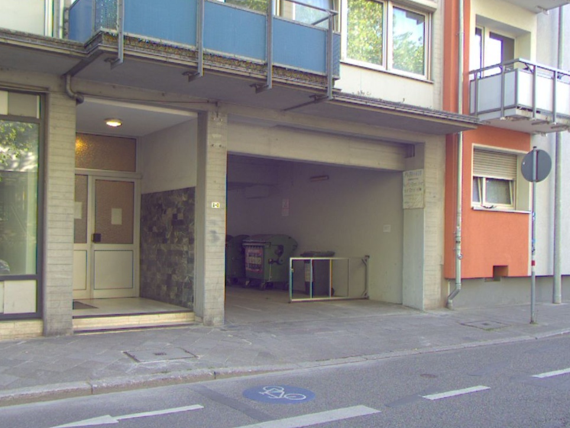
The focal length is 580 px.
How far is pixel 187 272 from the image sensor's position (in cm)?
961

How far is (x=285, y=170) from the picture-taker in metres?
16.4

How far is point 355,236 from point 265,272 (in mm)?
2588

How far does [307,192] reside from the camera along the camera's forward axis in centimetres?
1565

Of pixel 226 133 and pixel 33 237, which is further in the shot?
pixel 226 133

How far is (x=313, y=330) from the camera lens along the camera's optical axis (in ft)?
30.4

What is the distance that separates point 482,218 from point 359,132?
3.72m

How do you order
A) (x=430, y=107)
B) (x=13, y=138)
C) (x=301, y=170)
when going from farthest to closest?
1. (x=301, y=170)
2. (x=430, y=107)
3. (x=13, y=138)

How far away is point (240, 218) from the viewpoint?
710 inches

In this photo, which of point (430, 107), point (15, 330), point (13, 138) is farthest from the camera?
point (430, 107)

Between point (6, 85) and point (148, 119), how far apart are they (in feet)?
9.48

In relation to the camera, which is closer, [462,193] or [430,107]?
[430,107]

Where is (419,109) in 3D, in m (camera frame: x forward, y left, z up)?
(11.08, -2.39, 1.81)

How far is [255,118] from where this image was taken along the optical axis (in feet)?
34.5

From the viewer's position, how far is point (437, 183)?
42.5ft

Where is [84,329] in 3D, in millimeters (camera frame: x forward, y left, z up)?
(8059, 2901, -1600)

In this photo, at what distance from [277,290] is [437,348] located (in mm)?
5738

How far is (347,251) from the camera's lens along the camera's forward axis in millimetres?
14441

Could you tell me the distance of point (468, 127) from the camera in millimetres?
13361

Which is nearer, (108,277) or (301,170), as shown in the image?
(108,277)

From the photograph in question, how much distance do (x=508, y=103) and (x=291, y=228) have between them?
241 inches

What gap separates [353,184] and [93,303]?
7.27 meters

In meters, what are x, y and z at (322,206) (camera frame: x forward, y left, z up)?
(15.21, -0.91, 0.19)
